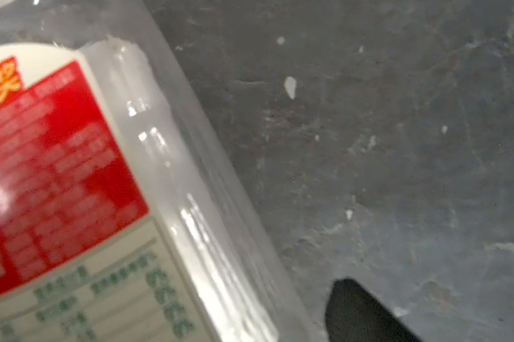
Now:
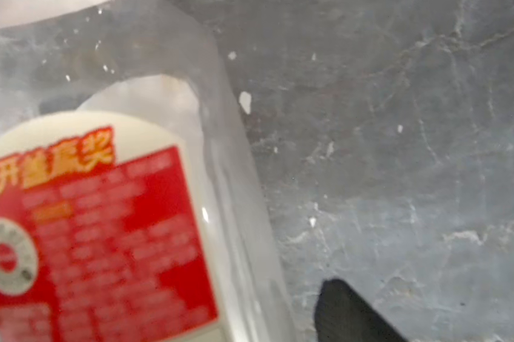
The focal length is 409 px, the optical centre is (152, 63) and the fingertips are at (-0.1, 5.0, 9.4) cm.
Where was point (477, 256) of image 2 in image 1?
out of view
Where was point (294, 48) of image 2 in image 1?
[342, 38]
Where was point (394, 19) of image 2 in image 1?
[445, 18]
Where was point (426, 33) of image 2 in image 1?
[476, 35]
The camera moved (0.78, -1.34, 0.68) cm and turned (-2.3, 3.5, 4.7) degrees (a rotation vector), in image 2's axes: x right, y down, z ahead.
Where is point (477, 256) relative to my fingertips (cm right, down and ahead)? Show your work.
Match in image 1: out of view, so can't triangulate
Estimated depth ≈ 14.7 cm
Right of the camera ≈ 11.8 cm
Down from the camera ≈ 6.5 cm
From the fingertips = (right, down, depth) − fingertips = (11.8, 6.5, 14.7) − (-0.1, 5.0, 9.4) = (11.9, 1.5, 5.3) cm
Between the fingers? no
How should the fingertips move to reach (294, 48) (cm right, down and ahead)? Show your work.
Match in image 1: (342, 38)
Lens distortion: small
With the camera's turn undone = (342, 38) rotated by (2.3, -3.5, -4.7) degrees = (310, 8)
Parallax in y = 8 − 48 = -40 px
Pixels from centre = 8 − 63 = -55 px
Depth = (focal length × move down − pixels from centre × move ahead) / parallax = (409 × (-1.34) − (-55) × 0.68) / (-40) = (-548.06 − (-37.4)) / (-40) = -510.66 / (-40) = 12.8 cm
Right of the camera = (x − centre x) × depth / focal length = (294 − 152) × 12.8 / 409 = 4.4 cm
Down from the camera = (y − centre y) × depth / focal length = (48 − 63) × 12.8 / 409 = -0.5 cm
From the fingertips = (right, down, depth) − fingertips = (4.4, -0.5, 12.8) − (-0.1, 5.0, 9.4) = (4.5, -5.5, 3.4) cm
Between the fingers? no
